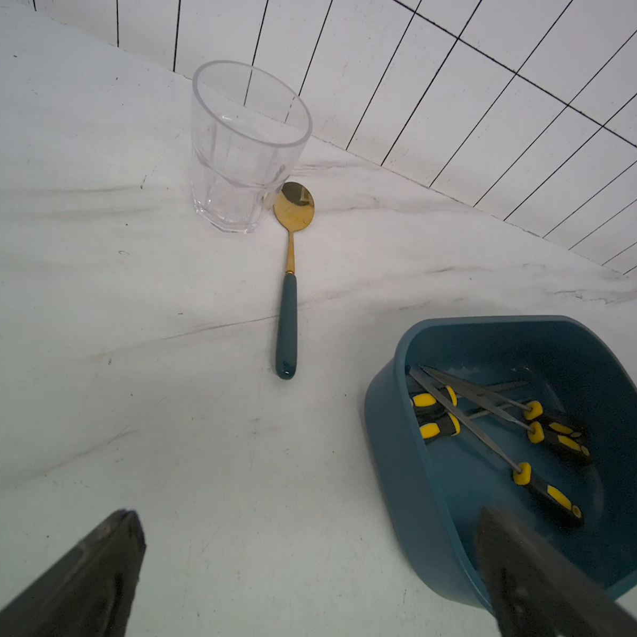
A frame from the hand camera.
**how far sideways is the gold spoon at pixel (286, 287) from the tool tip**
0.8 centimeters to the left

**From the fingertips, how far forward (along the gripper axis) is the gold spoon at pixel (286, 287)?**
20.1 centimeters

**My fingers vs the box at pixel (394, 467): how far apart, left to right?**
5.8 centimeters to the right

